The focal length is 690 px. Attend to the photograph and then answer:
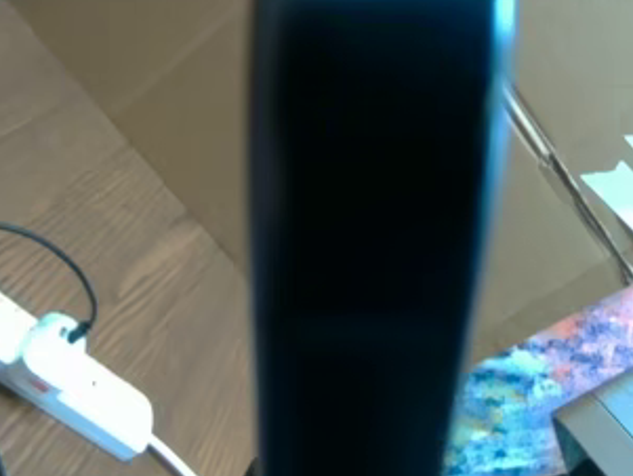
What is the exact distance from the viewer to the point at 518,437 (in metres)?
1.080

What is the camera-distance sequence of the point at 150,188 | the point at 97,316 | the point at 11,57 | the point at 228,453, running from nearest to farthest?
1. the point at 97,316
2. the point at 228,453
3. the point at 11,57
4. the point at 150,188

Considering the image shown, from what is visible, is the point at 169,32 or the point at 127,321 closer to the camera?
the point at 127,321

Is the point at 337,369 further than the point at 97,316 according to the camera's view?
No

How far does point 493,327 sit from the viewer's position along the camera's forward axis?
0.994 m

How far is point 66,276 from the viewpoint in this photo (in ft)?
2.258

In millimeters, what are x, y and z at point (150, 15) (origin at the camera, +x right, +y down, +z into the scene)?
(-210, -280, 861)

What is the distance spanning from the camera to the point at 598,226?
91.4 cm

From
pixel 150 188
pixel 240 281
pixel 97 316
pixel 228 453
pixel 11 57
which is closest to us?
pixel 97 316

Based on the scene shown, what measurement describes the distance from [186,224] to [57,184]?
212mm

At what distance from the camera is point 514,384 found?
1.044 m

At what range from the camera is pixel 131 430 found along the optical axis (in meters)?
0.610

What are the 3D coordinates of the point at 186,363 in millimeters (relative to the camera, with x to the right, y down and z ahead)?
(-148, 142, 770)

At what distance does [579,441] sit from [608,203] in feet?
2.724

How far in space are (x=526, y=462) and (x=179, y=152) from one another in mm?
728

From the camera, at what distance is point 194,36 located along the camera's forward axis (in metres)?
0.864

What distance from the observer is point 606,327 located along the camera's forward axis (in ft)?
3.244

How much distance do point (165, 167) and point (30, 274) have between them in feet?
1.065

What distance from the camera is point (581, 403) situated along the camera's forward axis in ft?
0.476

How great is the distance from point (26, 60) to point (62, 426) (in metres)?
0.484

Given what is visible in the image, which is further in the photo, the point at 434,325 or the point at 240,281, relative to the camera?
the point at 240,281

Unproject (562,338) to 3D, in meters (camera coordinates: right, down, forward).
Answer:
(0.360, 0.147, 1.005)

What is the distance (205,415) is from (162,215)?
0.284 meters
